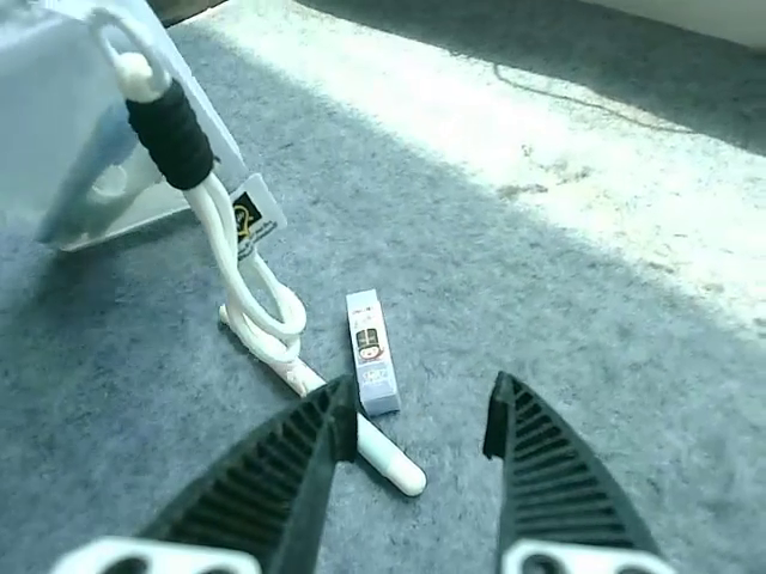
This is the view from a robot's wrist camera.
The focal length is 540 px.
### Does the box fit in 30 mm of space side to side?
yep

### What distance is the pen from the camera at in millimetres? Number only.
230

